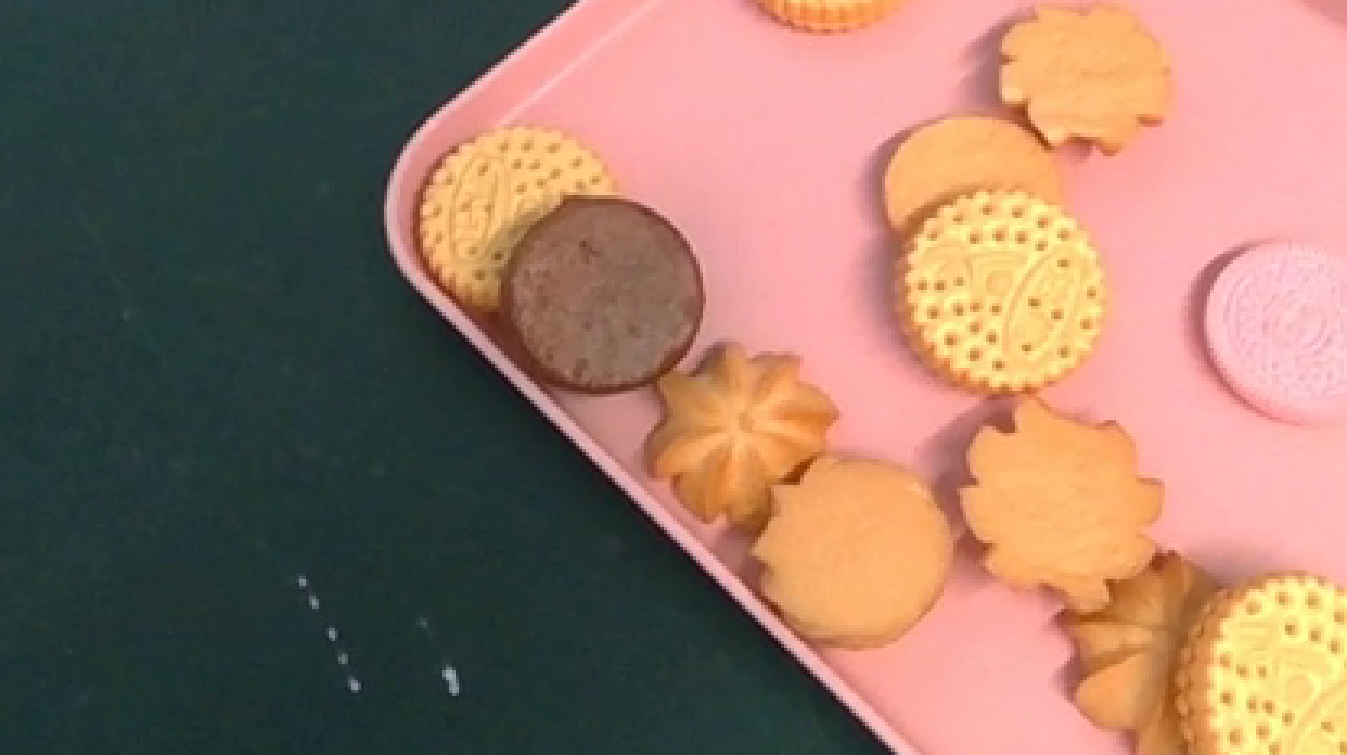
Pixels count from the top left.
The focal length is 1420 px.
If this photo were mirrored by mistake, on which side of the orange cookie @ column 1085, row 79 would the pale pink cookie @ column 1296, row 307 appear, left or right?

Left.

Swinging the camera to the left, is the orange cookie @ column 1085, row 79 lost from view later or earlier than the middle of the current shot?

Earlier.

